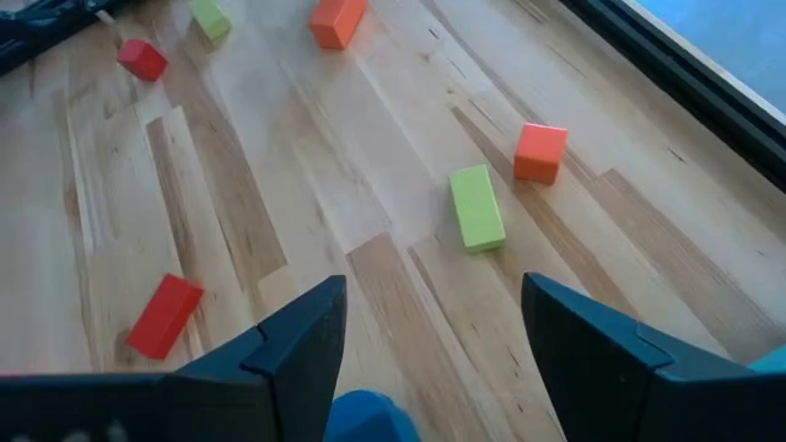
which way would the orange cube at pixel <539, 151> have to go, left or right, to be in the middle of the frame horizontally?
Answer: left
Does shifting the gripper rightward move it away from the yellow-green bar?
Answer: nope
